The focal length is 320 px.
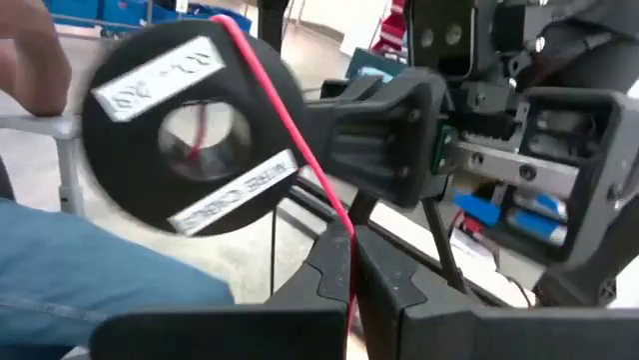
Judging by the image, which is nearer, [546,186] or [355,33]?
[546,186]

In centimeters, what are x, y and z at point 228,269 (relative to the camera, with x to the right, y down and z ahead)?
(-40.6, 38.2, 140.7)

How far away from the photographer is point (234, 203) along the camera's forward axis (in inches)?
4.20

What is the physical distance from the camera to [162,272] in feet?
1.706

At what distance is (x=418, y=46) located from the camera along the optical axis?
0.574 feet

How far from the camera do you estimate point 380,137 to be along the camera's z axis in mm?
143

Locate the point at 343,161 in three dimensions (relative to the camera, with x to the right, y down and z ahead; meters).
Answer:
(0.010, -0.008, 0.137)

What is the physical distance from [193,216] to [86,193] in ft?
5.710

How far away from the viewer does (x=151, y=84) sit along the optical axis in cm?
8.4

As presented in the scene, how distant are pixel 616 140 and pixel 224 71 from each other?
0.367 ft

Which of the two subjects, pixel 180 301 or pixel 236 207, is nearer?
pixel 236 207

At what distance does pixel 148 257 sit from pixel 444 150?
0.551 metres

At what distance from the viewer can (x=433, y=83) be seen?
0.417ft

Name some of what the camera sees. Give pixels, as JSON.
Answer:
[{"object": "red cord", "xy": [334, 198]}, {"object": "black spool", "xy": [190, 130]}]

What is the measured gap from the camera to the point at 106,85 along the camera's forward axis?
0.267ft

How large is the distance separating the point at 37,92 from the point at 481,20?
79.1cm

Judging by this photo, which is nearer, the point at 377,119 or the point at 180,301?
the point at 377,119

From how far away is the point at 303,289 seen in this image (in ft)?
0.207
